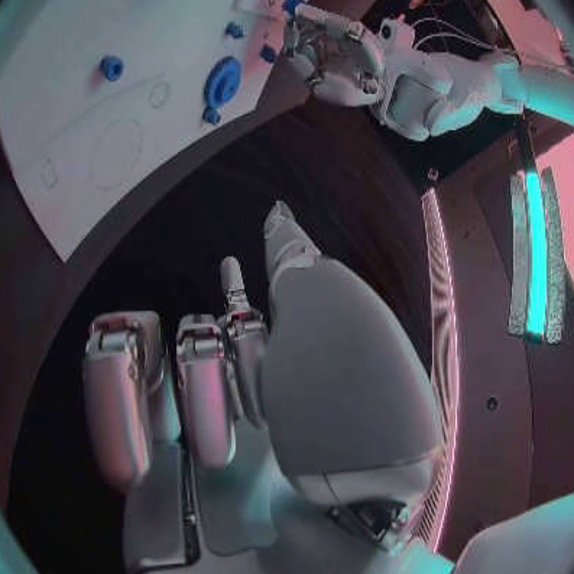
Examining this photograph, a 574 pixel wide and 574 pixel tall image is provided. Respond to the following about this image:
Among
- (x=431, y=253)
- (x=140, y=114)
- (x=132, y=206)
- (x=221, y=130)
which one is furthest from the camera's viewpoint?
(x=431, y=253)

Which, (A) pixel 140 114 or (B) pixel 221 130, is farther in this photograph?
(B) pixel 221 130

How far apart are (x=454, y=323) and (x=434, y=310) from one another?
0.691 ft

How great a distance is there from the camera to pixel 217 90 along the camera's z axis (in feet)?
0.629

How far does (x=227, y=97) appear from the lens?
20.9 centimetres

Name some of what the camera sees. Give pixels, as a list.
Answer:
- board [62,123]

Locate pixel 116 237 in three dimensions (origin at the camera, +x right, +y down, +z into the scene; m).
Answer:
(-0.235, -0.057, 0.204)

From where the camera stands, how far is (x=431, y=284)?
1510mm

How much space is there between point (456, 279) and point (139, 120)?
2.031 meters

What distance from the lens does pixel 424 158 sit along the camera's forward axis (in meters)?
1.956

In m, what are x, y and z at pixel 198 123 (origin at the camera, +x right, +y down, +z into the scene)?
(-0.125, -0.187, 0.223)

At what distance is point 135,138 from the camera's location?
13.9 cm

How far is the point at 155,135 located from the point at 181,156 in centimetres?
11.1

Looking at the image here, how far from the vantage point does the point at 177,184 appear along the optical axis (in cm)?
28.8

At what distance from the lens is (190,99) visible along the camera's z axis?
17.4 centimetres

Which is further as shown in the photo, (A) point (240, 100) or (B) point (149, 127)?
(A) point (240, 100)

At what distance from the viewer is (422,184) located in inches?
83.84

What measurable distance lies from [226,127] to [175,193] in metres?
0.150
